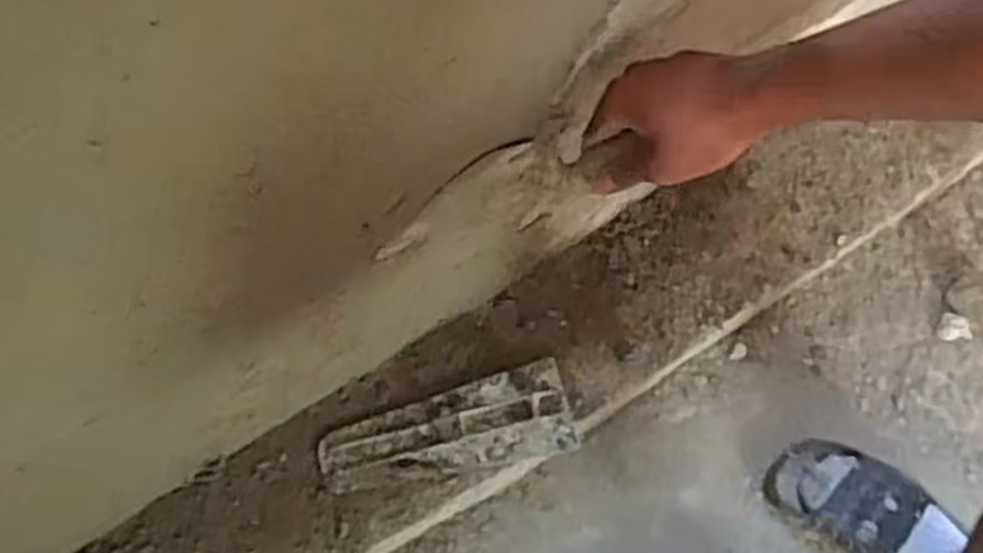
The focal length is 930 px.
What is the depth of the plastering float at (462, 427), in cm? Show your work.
Edges: (321, 478), (569, 400)
Actual size ≈ 29.4 cm
Apparent size = √((569 - 321)² + (478 - 400)²) = 260 px
Distance from the camera = focal length × actual size / apparent size = 930 × 29.4 / 260 = 105.2 cm
